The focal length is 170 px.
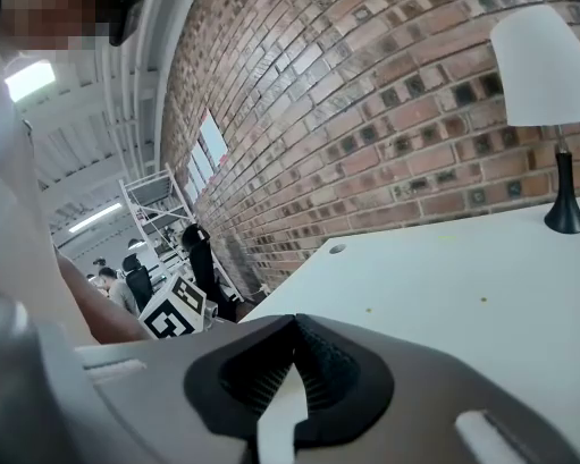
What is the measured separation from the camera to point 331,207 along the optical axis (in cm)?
61.3

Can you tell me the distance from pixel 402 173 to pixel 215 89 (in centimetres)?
97.9

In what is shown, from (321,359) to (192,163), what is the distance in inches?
64.82

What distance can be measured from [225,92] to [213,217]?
1.051 m

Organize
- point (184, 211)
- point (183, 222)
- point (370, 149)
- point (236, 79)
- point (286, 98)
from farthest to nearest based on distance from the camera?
point (183, 222) > point (184, 211) > point (236, 79) > point (286, 98) > point (370, 149)

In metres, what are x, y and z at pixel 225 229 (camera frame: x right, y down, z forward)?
(-0.560, -0.019, 1.429)

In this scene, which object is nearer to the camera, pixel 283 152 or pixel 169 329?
pixel 169 329

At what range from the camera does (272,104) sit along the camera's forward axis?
557 mm

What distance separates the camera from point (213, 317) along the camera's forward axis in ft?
0.810

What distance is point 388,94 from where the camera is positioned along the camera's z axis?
0.322 meters

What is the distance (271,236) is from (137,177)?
130.43 inches

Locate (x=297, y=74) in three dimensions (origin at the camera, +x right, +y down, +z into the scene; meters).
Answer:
(0.023, -0.514, 0.437)

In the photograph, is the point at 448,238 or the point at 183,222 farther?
the point at 183,222

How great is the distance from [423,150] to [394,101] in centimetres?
14.4

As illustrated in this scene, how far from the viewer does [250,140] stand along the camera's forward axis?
0.728m

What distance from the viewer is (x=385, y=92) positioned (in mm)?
324

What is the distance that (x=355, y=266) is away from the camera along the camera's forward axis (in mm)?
412

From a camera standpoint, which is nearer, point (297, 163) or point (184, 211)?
point (297, 163)

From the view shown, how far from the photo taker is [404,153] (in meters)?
0.372

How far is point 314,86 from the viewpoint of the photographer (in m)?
0.429

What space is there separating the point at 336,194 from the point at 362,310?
0.408m

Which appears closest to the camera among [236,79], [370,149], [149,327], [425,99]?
[149,327]

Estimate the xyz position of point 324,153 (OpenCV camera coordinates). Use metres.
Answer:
(0.112, -0.261, 0.531)
